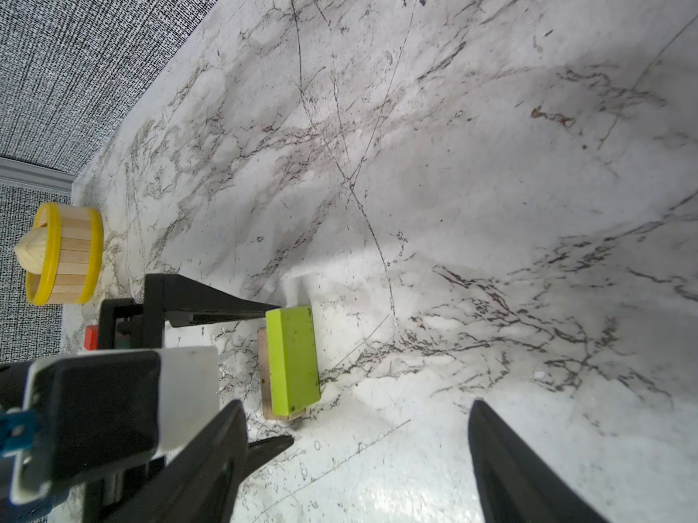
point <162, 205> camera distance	38 cm.
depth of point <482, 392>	14 cm.
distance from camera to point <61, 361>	12 cm.
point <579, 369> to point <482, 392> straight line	4 cm.
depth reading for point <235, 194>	28 cm.
